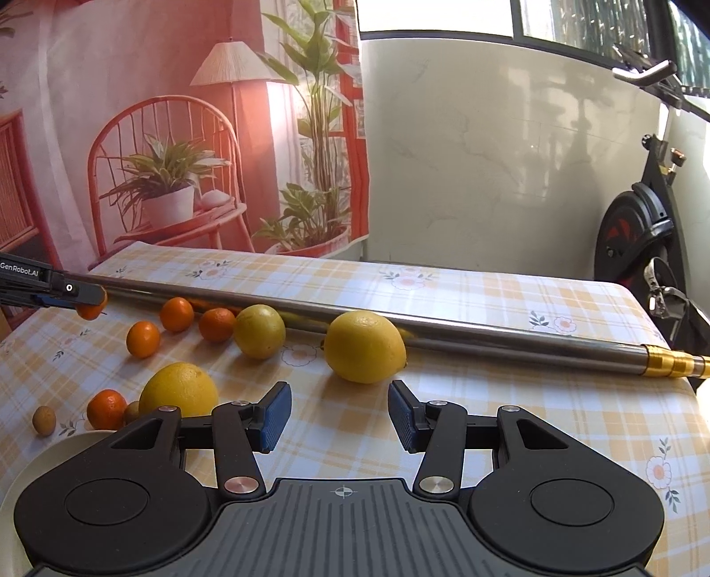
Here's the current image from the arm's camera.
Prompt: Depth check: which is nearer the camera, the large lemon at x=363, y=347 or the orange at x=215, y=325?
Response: the large lemon

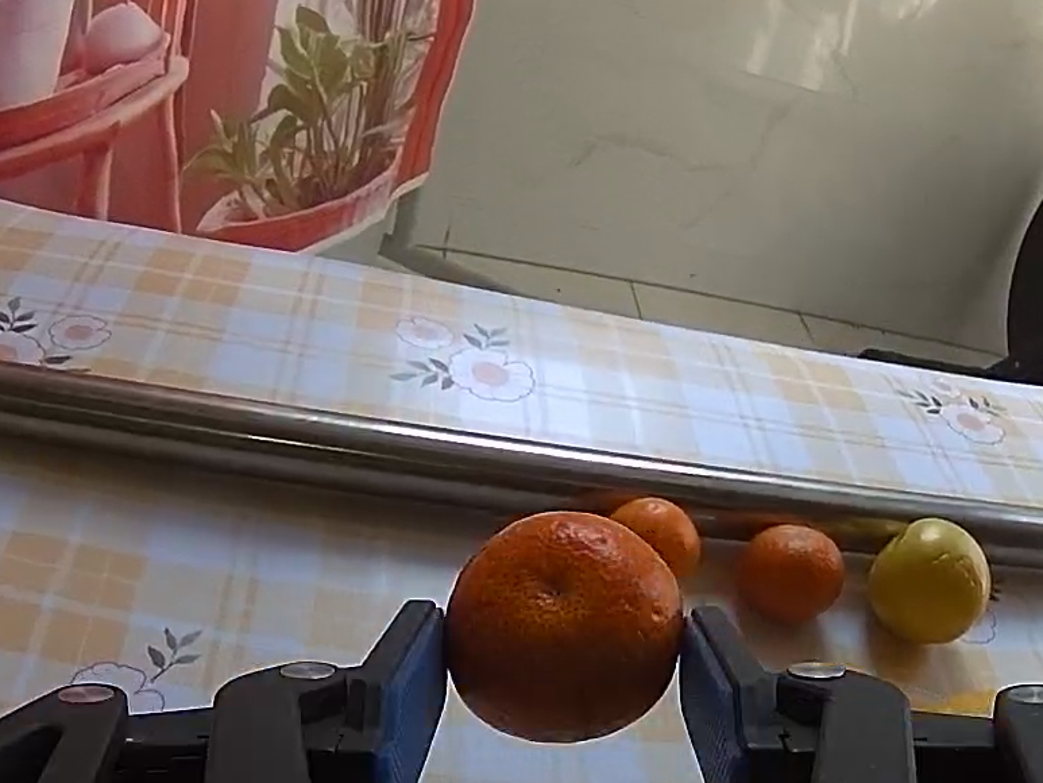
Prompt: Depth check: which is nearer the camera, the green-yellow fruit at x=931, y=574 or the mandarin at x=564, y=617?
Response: the mandarin

